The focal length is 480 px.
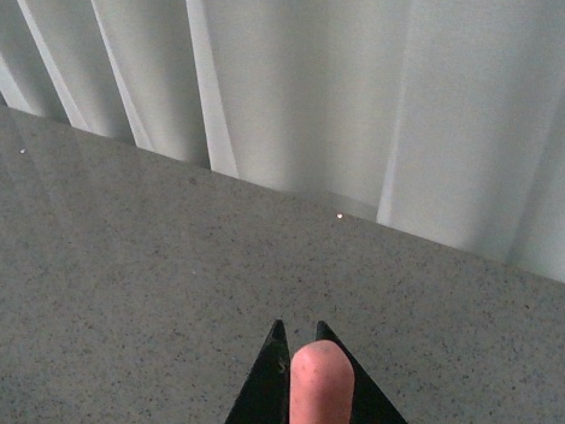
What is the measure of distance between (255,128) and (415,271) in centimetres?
20.7

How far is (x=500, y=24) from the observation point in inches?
12.36

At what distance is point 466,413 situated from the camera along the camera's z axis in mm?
318

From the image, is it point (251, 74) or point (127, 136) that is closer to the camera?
point (251, 74)

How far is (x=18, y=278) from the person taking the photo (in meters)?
0.44

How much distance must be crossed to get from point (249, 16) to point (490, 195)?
0.25 m

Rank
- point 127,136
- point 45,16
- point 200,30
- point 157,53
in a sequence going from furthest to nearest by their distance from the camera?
point 127,136
point 45,16
point 157,53
point 200,30

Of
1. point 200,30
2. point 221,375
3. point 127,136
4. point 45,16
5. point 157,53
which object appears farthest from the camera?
point 127,136

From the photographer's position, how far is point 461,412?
0.32 metres

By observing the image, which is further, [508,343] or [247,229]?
[247,229]

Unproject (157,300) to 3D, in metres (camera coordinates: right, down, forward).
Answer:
(-0.109, 0.077, 0.407)

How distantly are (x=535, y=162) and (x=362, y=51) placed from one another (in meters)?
0.17

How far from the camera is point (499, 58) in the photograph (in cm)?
32.8

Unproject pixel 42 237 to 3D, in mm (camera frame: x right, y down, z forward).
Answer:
(-251, 27, 482)

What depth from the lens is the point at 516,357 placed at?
34.7 cm

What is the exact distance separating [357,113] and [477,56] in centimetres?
14.0

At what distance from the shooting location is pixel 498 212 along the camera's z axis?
0.43m

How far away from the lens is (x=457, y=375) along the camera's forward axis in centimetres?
33.9

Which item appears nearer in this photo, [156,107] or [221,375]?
[221,375]

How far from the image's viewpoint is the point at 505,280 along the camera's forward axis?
40.0cm

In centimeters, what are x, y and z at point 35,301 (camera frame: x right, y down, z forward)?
(-22.3, 8.1, 41.4)

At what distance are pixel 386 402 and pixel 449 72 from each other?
0.32 metres

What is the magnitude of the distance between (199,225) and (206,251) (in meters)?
0.04
